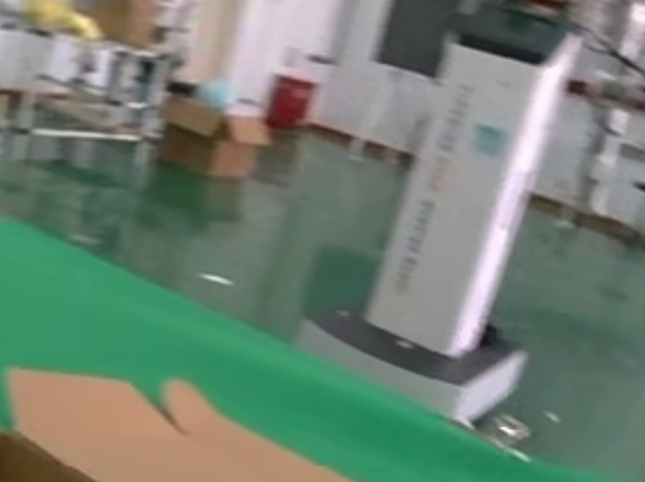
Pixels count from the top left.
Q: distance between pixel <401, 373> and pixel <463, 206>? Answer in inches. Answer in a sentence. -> Measured in 3D, the distance from pixel <401, 373> to pixel <463, 206> is 19.6 inches.
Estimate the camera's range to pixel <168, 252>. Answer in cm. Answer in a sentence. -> Pixel <168, 252> lies at roughly 388.2 centimetres from the camera.
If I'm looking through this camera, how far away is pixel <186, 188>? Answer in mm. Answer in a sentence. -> The range from the camera to pixel <186, 188> is 5061 millimetres.
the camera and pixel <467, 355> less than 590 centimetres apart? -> yes
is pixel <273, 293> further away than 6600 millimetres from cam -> no
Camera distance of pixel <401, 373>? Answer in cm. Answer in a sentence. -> The z-distance from the camera to pixel <401, 373> is 236.8 centimetres.
